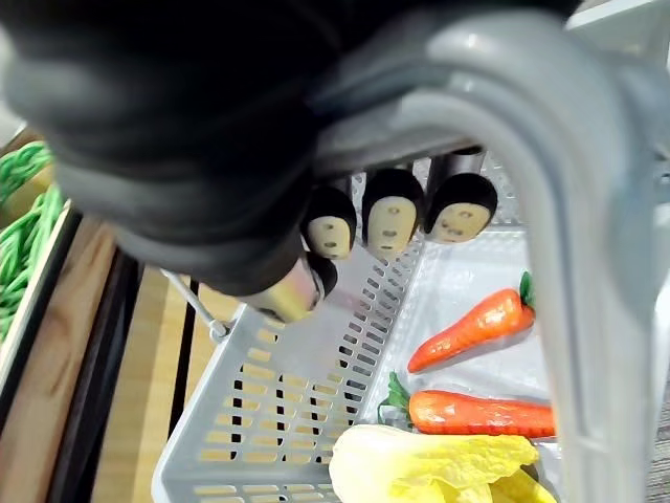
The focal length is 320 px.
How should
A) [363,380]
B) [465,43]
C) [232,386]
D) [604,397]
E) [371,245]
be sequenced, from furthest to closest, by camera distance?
[363,380] → [232,386] → [371,245] → [604,397] → [465,43]

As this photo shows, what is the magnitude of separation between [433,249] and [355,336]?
153 millimetres

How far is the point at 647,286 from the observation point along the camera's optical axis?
0.05 metres

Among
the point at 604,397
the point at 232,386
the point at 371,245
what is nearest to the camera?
the point at 604,397

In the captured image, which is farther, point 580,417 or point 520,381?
point 520,381

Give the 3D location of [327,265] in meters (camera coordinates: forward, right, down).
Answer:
(0.110, 0.000, 0.000)

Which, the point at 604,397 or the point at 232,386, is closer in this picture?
the point at 604,397

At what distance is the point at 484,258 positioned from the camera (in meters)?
0.35

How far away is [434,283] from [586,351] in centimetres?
30.7

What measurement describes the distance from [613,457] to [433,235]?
71mm

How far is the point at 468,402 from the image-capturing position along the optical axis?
272 mm

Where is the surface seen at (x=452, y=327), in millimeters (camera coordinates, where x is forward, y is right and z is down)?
(313, 123, 62)

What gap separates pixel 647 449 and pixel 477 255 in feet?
0.98

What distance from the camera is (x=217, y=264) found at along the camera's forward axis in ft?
0.23

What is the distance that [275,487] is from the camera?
0.23m

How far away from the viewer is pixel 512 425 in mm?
247

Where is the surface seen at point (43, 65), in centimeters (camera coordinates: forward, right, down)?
(4.1, -3.8, -2.7)

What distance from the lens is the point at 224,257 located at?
67 mm

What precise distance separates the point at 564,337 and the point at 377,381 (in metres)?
0.28

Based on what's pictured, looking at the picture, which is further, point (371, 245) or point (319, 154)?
point (371, 245)

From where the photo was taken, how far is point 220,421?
20.9cm

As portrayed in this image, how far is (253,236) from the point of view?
0.214 ft

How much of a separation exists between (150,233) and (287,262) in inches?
1.23
